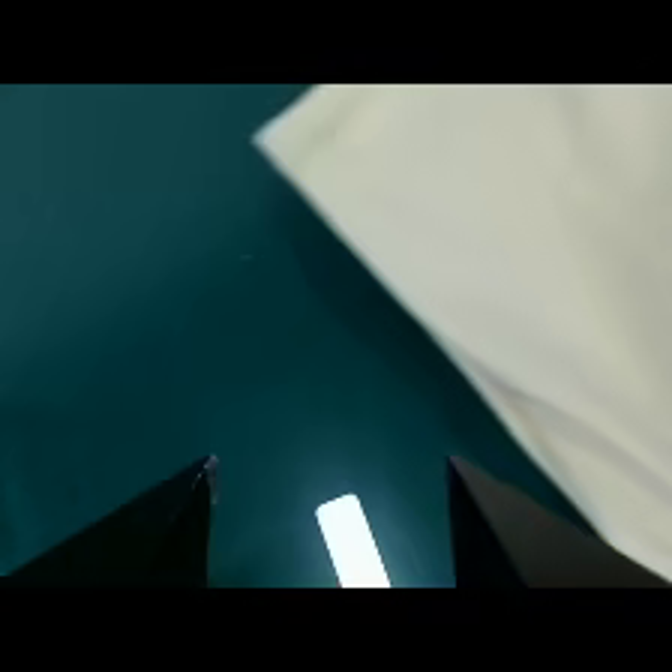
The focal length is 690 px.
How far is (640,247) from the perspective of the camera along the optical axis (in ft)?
1.192

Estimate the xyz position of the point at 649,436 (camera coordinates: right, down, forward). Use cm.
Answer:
(18.4, 3.3, 35.5)

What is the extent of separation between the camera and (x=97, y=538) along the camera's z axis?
119 millimetres

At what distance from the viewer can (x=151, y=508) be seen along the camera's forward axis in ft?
0.435

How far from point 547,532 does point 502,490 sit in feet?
0.072

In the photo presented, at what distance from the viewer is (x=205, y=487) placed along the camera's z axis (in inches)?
5.95

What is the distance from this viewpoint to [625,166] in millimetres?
369

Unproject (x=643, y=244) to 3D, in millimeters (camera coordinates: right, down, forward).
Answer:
(185, -68, 363)

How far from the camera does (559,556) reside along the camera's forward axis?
117 millimetres

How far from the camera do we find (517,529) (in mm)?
129

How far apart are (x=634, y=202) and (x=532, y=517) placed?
0.967ft

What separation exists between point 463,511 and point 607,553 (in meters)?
0.042

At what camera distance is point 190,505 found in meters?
0.139

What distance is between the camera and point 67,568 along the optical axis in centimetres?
10.8

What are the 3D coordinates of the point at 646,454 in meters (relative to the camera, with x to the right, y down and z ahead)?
(0.183, 0.042, 0.355)
